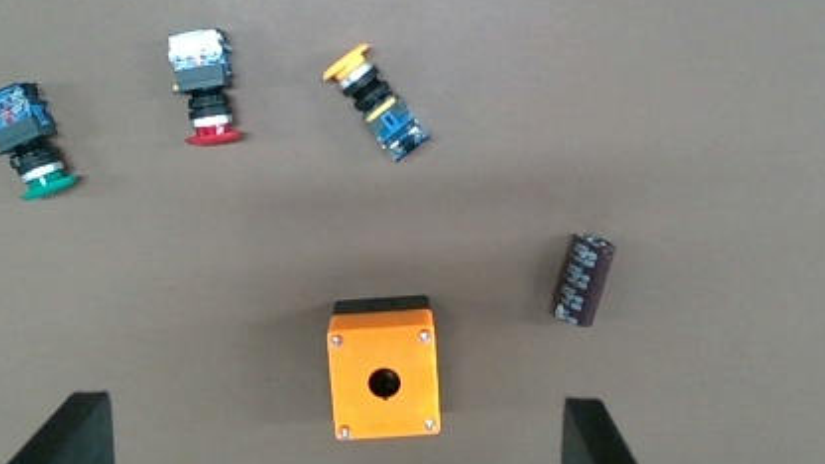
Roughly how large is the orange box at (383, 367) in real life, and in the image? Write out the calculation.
Physical size ≈ 9.5 cm
Edges: (378, 298), (388, 436)
Size in the image = √((388 − 378)² + (436 − 298)²) = 138 px
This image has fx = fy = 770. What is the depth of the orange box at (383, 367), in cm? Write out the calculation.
Distance = focal length × physical size ÷ size in the image = 770 × 9.5 ÷ 138 = 53.0 cm
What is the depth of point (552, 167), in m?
0.562
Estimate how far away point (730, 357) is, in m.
0.583
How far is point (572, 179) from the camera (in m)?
0.564
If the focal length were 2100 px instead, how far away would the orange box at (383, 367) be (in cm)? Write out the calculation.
Distance = focal length × physical size ÷ size in the image = 2100 × 9.5 ÷ 138 = 144.6 cm
